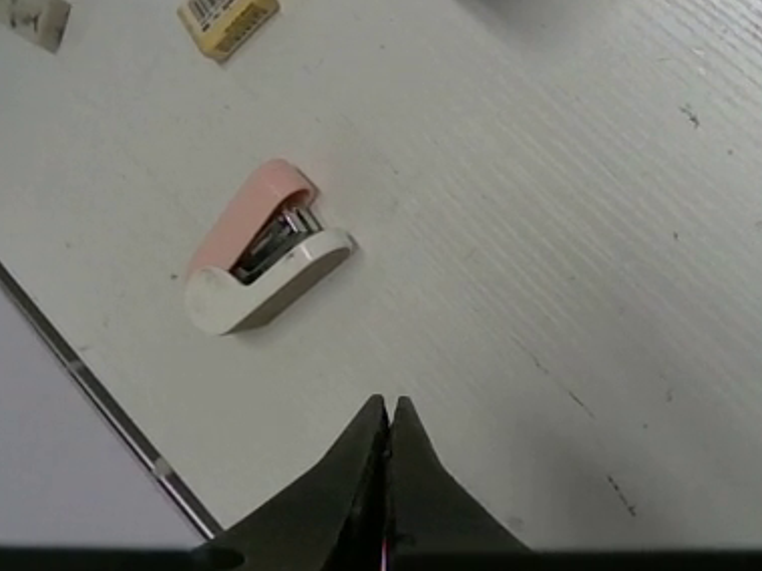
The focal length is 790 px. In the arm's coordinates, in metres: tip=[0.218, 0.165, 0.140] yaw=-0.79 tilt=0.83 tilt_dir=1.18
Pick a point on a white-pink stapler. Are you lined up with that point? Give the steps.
White-pink stapler: pixel (268, 252)
Spot straight below the gripper: (556, 327)
Offset right in the picture ≈ -0.102 m
Offset up in the picture ≈ 0.024 m
Picture right, in the arm's axes = (cos(yaw), sin(yaw)) = (cos(-0.79), sin(-0.79)) = (0.704, -0.710)
Picture up, in the arm's axes = (-sin(yaw), cos(yaw)) = (0.710, 0.704)
Move = offset right × picture right + offset up × picture up = -0.102 × (0.704, -0.710) + 0.024 × (0.710, 0.704) = (-0.055, 0.089) m
New position = tip + move = (0.218, 0.165) + (-0.055, 0.089) = (0.163, 0.254) m
Distance to move = √((-0.055)² + 0.089²) = 0.105 m
Lined up (within 0.02 m)? 0.105 ≥ 0.02, so no
